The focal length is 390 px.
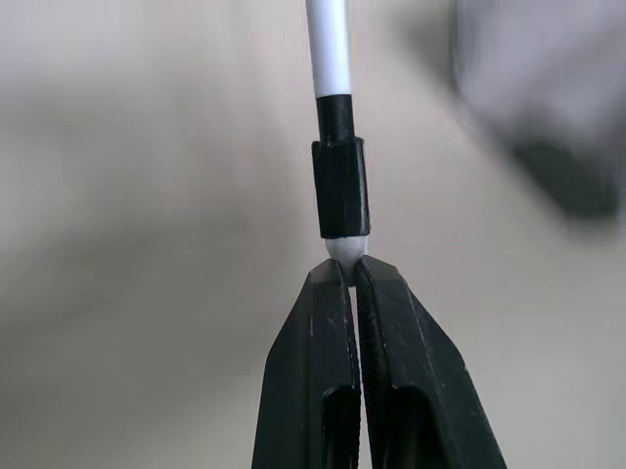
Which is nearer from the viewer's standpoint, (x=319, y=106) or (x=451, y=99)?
(x=319, y=106)

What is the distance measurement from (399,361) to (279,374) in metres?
0.019

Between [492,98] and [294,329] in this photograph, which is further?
[492,98]

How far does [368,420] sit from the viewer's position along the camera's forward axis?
0.224 ft

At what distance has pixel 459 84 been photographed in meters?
0.187

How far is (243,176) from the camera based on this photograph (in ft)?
0.495

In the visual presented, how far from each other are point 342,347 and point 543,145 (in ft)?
0.565

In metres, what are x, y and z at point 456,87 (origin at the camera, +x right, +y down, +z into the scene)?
(0.069, -0.073, 0.187)

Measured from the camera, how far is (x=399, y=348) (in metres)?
0.063

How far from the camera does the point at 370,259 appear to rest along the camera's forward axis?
9.5 cm

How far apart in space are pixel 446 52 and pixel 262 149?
0.109 metres

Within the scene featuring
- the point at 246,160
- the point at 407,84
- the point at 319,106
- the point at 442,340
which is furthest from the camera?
the point at 407,84

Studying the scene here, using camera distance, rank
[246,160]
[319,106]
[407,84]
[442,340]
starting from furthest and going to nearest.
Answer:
[407,84] → [246,160] → [319,106] → [442,340]

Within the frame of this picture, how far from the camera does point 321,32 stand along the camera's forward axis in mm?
87

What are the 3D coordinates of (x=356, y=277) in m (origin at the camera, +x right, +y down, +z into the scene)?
(0.010, 0.010, 0.094)

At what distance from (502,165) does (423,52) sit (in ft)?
0.223

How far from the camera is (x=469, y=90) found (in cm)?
18.7

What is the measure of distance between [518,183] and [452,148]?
0.035m

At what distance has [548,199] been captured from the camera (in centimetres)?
17.7

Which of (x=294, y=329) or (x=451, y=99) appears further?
(x=451, y=99)

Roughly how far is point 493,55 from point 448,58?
0.026 m

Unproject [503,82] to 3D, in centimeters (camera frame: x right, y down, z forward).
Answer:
(9.5, -7.8, 19.1)

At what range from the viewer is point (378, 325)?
0.068 metres
